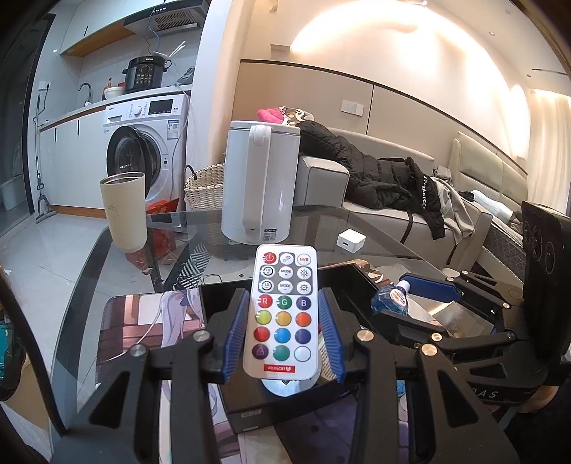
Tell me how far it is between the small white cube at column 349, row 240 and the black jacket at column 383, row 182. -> 31.2 inches
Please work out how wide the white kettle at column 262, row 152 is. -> 5.2 inches
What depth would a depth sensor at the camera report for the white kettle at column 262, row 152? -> 11.2 inches
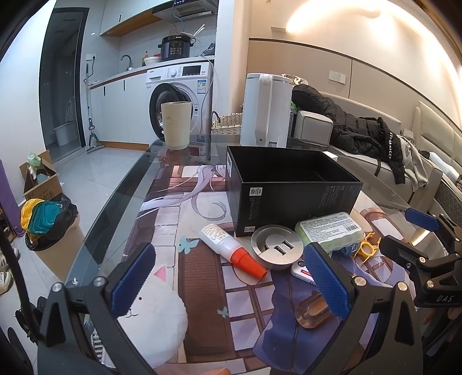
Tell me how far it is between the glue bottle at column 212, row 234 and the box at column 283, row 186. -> 3.6 inches
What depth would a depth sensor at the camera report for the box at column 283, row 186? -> 7.2 inches
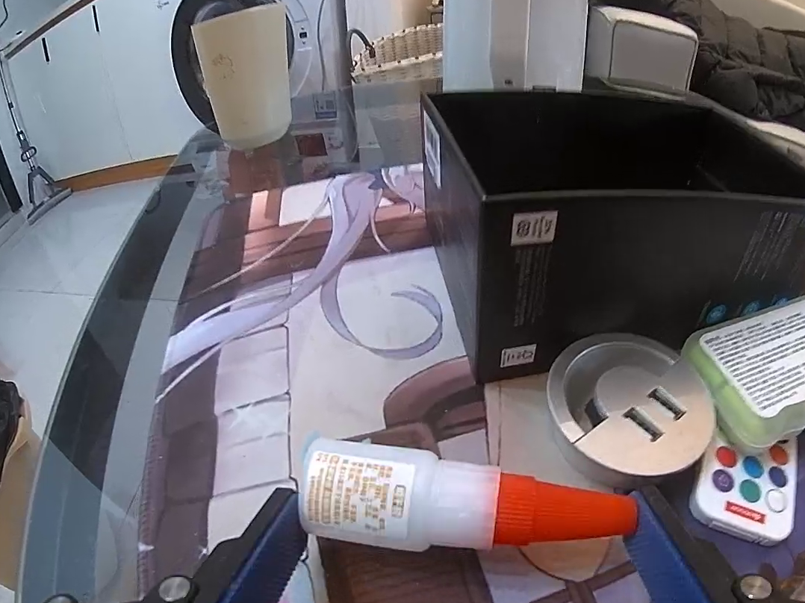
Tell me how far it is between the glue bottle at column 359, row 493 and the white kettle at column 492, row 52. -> 13.3 inches
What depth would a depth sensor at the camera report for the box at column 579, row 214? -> 4.7 inches
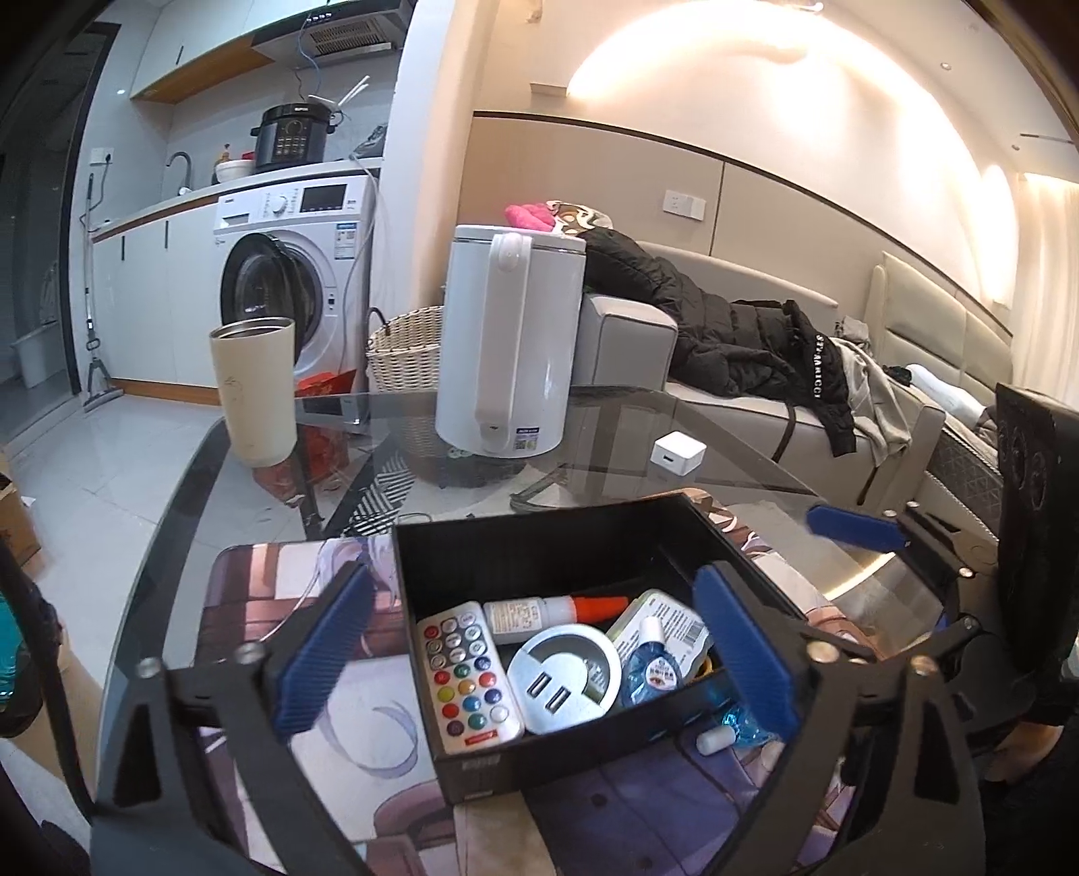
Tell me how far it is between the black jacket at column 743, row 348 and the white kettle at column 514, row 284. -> 37.5 inches
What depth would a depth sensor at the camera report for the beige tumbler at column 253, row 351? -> 10.9 inches
